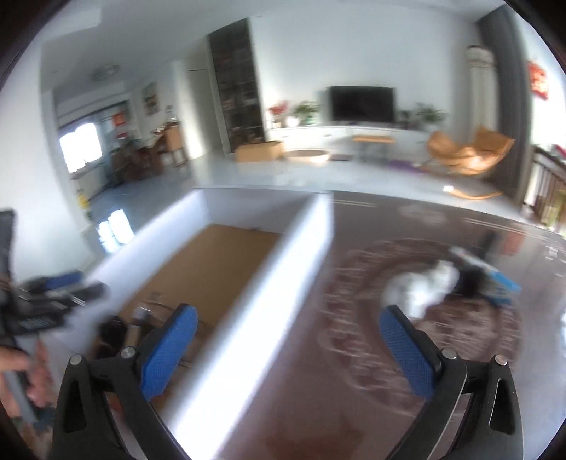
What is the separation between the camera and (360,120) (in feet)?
7.907

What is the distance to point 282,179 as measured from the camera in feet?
7.246

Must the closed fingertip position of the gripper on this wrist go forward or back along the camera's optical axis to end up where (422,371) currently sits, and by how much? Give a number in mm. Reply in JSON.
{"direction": "back", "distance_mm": 66}

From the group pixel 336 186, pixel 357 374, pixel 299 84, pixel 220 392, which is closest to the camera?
pixel 220 392

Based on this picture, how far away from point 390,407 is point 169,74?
5.212m

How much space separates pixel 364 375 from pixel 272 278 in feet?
0.466

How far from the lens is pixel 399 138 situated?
2.205 m

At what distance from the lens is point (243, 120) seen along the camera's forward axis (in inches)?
118.40

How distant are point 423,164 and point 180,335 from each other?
8.300 feet

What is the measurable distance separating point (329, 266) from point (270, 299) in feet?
0.481

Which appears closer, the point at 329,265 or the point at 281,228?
the point at 329,265

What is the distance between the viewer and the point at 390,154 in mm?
2375

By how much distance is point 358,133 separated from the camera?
7.893 ft

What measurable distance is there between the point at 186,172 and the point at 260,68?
80.50 inches

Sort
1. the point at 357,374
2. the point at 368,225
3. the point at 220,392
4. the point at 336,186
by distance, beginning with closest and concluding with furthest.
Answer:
the point at 220,392
the point at 357,374
the point at 368,225
the point at 336,186

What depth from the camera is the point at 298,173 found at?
2299 mm

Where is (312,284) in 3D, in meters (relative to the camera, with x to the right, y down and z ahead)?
(0.038, 0.057, 0.305)

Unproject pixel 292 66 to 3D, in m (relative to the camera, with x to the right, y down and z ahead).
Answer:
(0.090, -2.470, 2.308)

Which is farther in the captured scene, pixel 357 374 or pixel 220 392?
pixel 357 374

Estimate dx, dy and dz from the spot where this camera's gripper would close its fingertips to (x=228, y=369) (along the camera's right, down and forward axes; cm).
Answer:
(-4.8, 6.7, 2.6)

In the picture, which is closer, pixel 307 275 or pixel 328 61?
pixel 307 275

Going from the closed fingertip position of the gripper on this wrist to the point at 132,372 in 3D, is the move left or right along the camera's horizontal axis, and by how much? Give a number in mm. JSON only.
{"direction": "left", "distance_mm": 56}

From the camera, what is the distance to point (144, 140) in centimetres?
371.2

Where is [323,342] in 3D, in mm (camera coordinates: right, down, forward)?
(43, 112, 230)

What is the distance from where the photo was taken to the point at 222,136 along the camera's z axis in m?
3.315

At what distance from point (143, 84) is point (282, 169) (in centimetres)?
438.6

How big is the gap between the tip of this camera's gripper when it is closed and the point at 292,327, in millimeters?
140
